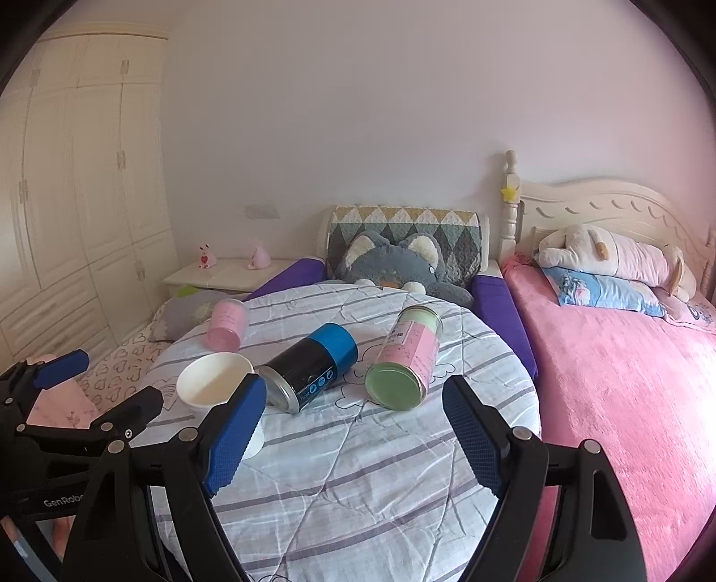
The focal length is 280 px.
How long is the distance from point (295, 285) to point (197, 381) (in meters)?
0.80

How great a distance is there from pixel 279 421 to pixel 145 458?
23.2cm

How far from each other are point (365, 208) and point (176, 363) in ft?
3.49

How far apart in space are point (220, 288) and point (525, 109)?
1732 millimetres

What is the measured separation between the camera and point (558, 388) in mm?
465

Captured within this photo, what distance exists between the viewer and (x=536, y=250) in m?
1.04

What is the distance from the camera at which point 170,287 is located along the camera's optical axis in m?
1.51

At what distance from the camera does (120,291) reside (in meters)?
1.40

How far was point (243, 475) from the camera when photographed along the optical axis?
21.0 centimetres

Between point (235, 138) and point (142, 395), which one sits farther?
point (235, 138)

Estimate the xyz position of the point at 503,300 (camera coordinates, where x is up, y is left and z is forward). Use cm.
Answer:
(2.2, -48.7, 80.3)

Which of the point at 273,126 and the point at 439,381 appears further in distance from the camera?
the point at 273,126

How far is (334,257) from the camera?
1.21m

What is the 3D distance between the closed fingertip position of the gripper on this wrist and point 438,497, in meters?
0.15

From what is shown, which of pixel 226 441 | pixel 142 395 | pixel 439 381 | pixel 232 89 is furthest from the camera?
pixel 232 89

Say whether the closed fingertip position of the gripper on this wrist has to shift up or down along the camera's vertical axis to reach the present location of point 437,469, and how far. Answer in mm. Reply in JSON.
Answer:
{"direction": "down", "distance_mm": 110}

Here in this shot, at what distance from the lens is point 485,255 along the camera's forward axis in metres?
1.02

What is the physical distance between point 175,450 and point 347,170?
1363 mm

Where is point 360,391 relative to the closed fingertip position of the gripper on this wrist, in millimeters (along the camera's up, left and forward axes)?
(-63, -8, 188)

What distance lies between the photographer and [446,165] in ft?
3.52

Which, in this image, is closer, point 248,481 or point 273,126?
point 248,481

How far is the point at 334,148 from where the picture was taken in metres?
1.20

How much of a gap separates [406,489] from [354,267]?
0.93 meters

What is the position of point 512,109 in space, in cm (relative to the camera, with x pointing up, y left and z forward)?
(88.1, -71.1, 83.6)

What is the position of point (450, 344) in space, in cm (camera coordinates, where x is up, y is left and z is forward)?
(-5.5, -14.4, 38.7)

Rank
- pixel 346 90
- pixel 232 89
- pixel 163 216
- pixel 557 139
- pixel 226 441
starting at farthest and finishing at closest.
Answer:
pixel 163 216
pixel 232 89
pixel 346 90
pixel 557 139
pixel 226 441

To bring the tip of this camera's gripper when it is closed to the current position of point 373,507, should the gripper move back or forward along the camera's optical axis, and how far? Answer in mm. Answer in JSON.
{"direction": "forward", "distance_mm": 54}
